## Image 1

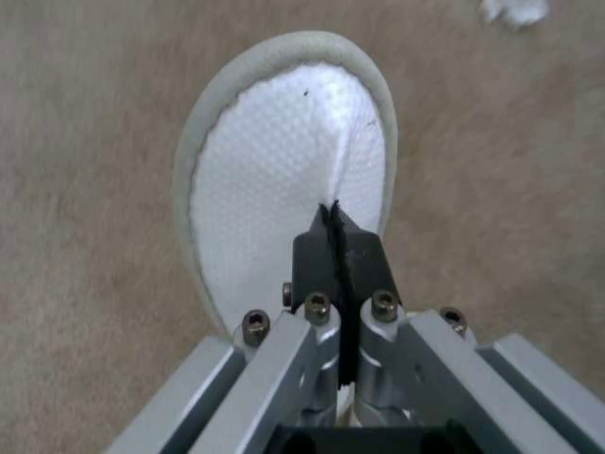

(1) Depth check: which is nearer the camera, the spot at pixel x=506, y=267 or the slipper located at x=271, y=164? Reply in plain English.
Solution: It's the slipper located at x=271, y=164.
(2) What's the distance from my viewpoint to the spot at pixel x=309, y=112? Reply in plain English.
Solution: Roughly 5.2 inches.
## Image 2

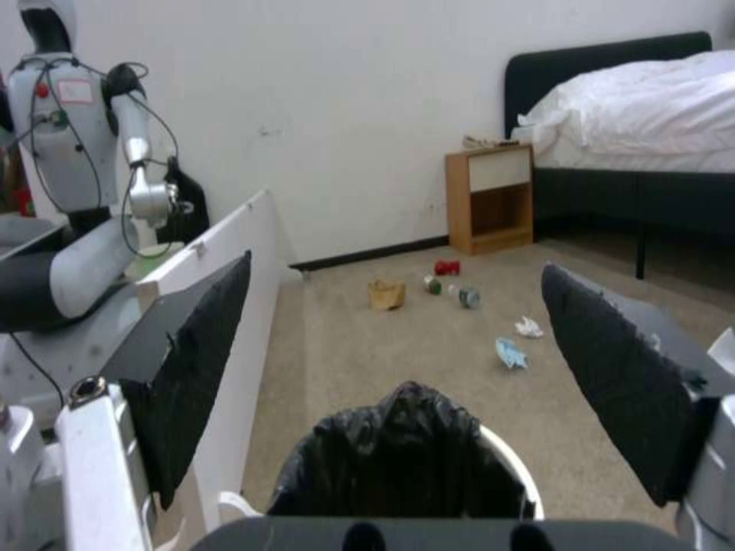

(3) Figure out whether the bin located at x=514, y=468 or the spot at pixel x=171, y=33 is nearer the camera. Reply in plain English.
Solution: The bin located at x=514, y=468 is closer.
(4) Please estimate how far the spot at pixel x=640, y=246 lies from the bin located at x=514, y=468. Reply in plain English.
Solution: That's roughly 59.1 inches.
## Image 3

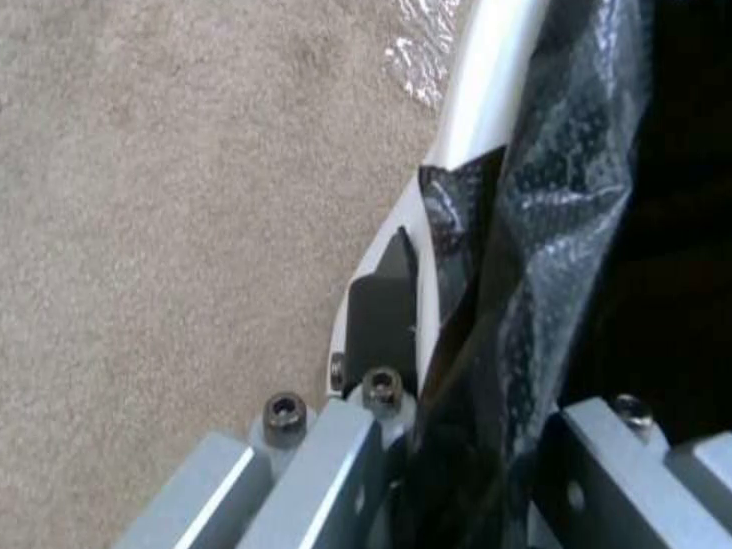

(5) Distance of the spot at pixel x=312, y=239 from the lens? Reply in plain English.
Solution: I'd estimate 13.4 inches.
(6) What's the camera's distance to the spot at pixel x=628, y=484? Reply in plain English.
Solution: 2.9 inches, roughly.
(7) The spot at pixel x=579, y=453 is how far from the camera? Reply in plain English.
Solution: Around 3.2 inches.
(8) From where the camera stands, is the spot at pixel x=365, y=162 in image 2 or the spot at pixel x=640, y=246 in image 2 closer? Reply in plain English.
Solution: The spot at pixel x=640, y=246 in image 2 is the nearer one.
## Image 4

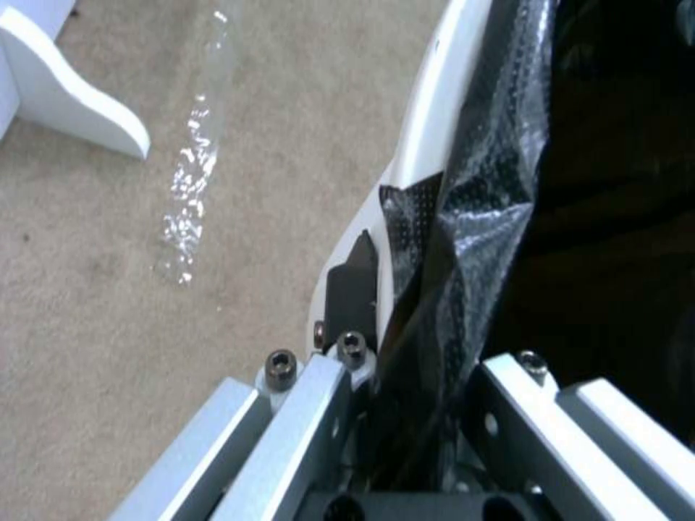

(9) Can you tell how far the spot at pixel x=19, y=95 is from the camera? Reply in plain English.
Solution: The depth is 16.0 inches.
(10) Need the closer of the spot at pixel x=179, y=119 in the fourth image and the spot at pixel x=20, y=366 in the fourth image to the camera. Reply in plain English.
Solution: The spot at pixel x=20, y=366 in the fourth image is nearer the lens.
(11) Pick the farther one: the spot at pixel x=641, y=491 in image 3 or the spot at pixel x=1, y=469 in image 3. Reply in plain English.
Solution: It would be the spot at pixel x=1, y=469 in image 3.
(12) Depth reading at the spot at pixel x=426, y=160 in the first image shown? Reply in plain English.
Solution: About 14.6 inches.
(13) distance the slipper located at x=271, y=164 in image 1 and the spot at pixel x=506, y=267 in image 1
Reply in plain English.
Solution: Roughly 13.8 inches.
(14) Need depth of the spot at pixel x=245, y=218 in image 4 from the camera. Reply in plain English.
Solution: 20.2 inches or so.
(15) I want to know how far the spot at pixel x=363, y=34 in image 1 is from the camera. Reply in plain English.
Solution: About 14.9 inches from the camera.
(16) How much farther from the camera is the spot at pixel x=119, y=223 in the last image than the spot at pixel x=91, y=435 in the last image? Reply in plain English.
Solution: Depth difference is 3.2 inches.
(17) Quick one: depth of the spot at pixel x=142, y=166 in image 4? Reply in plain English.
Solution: 18.7 inches.
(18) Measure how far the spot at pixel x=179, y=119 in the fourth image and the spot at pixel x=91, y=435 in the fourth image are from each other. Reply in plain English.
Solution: ~13.2 inches
